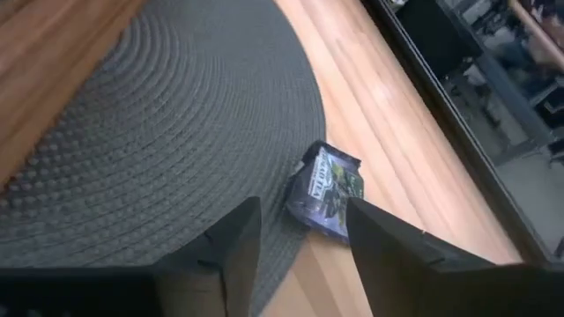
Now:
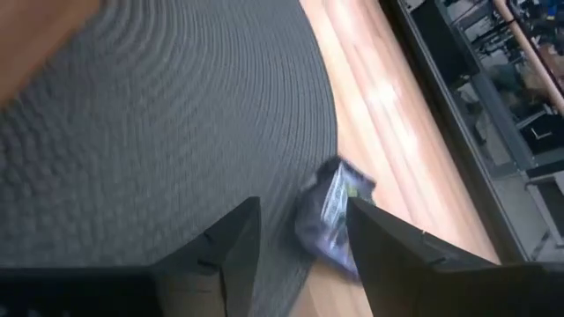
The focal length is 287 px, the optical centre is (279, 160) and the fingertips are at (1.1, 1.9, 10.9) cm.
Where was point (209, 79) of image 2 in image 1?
[208, 88]
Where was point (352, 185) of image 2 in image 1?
[338, 164]
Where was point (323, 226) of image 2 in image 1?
[312, 200]
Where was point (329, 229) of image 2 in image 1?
[318, 202]
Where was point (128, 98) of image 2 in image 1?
[142, 106]
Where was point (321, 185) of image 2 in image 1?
[307, 167]
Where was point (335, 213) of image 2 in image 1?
[322, 188]
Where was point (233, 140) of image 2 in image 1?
[230, 136]
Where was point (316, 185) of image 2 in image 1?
[303, 167]
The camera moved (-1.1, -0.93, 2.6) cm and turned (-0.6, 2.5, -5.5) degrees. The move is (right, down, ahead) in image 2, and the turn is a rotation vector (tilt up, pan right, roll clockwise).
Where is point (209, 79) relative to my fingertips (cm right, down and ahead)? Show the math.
In image 1: (208, 88)
Lens distortion: small
With the camera's turn undone = (208, 88) rotated by (0.6, -2.5, 5.5) degrees = (202, 77)
Parallax in x = 202 - 209 = -7 px, too small to triangulate
Estimated depth ~ 14.1 cm
Right of the camera = (x - centre x) * depth / focal length = (209 - 279) * 14.1 / 287 = -3.4 cm
Down from the camera = (y - centre y) * depth / focal length = (79 - 160) * 14.1 / 287 = -4.0 cm
From the fingertips = (right, down, depth) - fingertips = (-3.4, -4.0, 14.1) - (1.1, 1.9, 10.9) = (-4.5, -5.9, 3.2) cm
Between the fingers? no
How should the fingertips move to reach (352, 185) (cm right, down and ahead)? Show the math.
In image 1: (338, 164)
Lens distortion: small
With the camera's turn undone = (338, 164) rotated by (0.6, -2.5, 5.5) degrees = (325, 166)
Parallax in x = 325 - 352 = -27 px
Pixels from centre = 325 - 279 = 46 px
Depth = (focal length * move right - pixels from centre * move ahead) / parallax = (287 * (-1.1) - 46 * 2.6) / (-27) = (-315.7 - 119.6) / (-27) = -435.3 / (-27) = 16.1 cm
Right of the camera = (x - centre x) * depth / focal length = (352 - 279) * 16.1 / 287 = 4.1 cm
Down from the camera = (y - centre y) * depth / focal length = (185 - 160) * 16.1 / 287 = 1.4 cm
From the fingertips = (right, down, depth) - fingertips = (4.1, 1.4, 16.1) - (1.1, 1.9, 10.9) = (3.0, -0.5, 5.2) cm
Between the fingers? no
